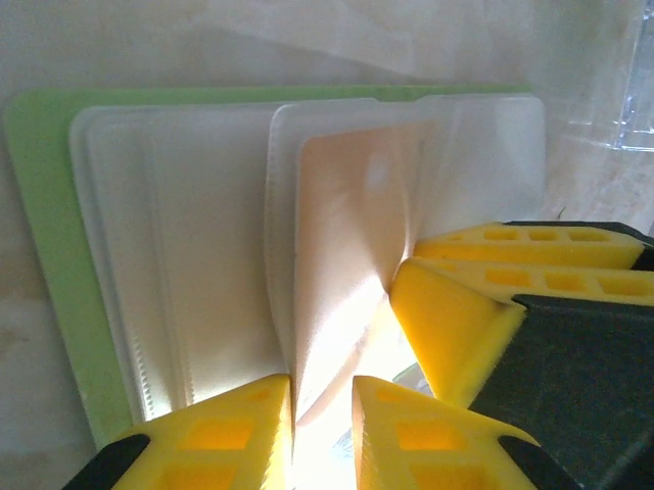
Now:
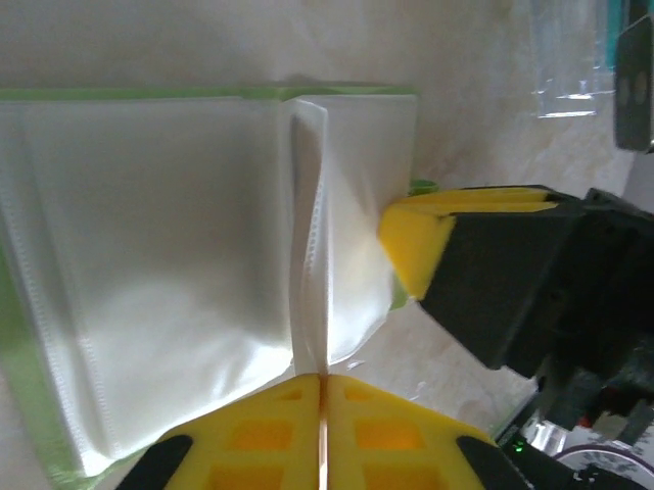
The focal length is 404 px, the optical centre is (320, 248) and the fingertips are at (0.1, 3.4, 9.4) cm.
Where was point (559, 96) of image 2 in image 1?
[638, 130]
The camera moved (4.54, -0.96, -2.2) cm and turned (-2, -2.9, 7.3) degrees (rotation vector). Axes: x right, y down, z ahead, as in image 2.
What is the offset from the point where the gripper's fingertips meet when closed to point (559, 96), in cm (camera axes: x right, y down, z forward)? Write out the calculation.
Match in image 1: (638, 130)
Lens distortion: small
Corrected for the turn = (638, 130) rotated by (2, 2.9, -7.3) degrees = (657, 66)
Disparity in x = 657 - 559 = 98 px
Pixels from centre = 657 - 320 = 337 px
Depth = (focal length · move right - pixels from centre · move ahead) / disparity = (404 · 4.54 - 337 · (-2.2)) / 98 = (1834.16 - (-741.4)) / 98 = 2575.56 / 98 = 26.3 cm
Right of the camera ≈ 15.9 cm
Down from the camera ≈ -10.0 cm
From the fingertips = (right, down, depth) - fingertips = (15.9, -10.0, 26.3) - (0.1, 3.4, 9.4) = (15.8, -13.4, 16.9) cm
Would the fingertips close on that exact spot? no
